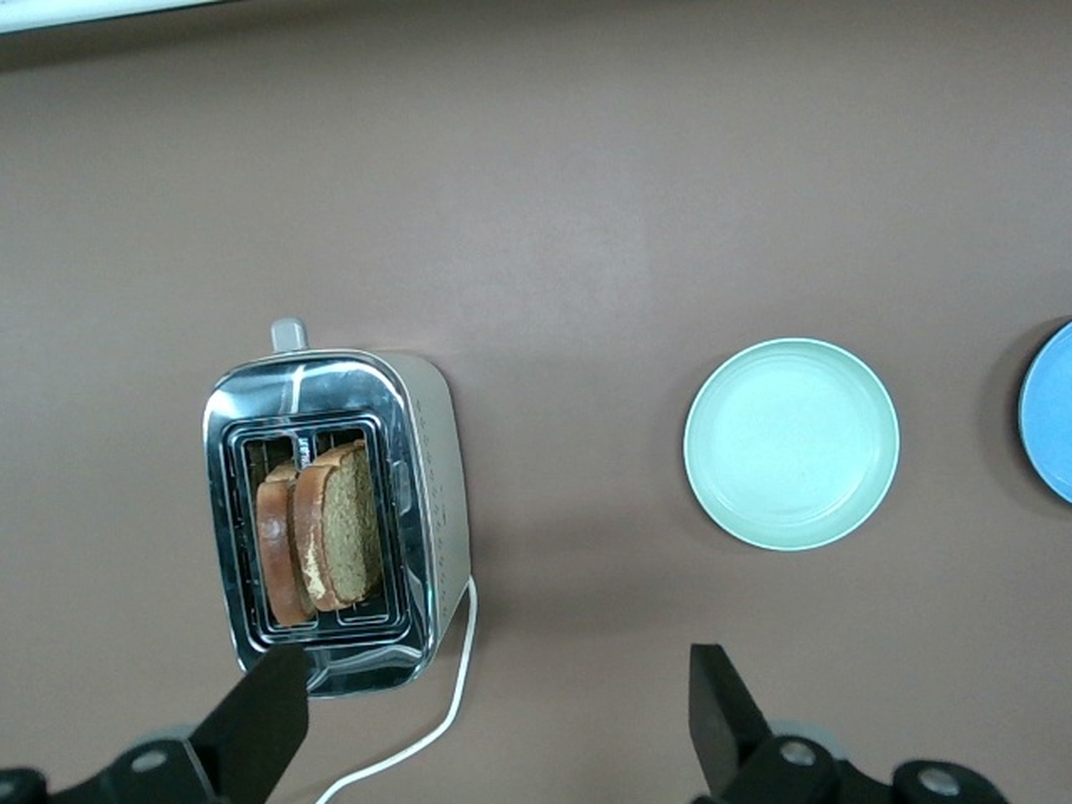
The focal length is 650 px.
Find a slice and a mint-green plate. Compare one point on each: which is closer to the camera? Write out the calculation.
Slice: at (337, 535), depth ≈ 43.5 cm
Mint-green plate: at (791, 427), depth ≈ 61.4 cm
Compare the depths: 43.5 < 61.4
Closer to the camera: slice
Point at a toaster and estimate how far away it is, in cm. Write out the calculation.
Pixel: (295, 402)
Edge pixels: (320, 350), (361, 693)
Size in the image = sqrt((361 - 320)^2 + (693 - 350)^2) = 345 px
Actual size ≈ 24.7 cm
Depth = focal length * actual size / size in the image = 650 * 24.7 / 345 = 46.5 cm
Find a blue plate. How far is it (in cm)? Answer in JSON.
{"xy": [1047, 384], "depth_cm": 59.4}
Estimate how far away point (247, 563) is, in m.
0.46
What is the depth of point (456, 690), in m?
0.64
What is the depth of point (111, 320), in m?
0.64
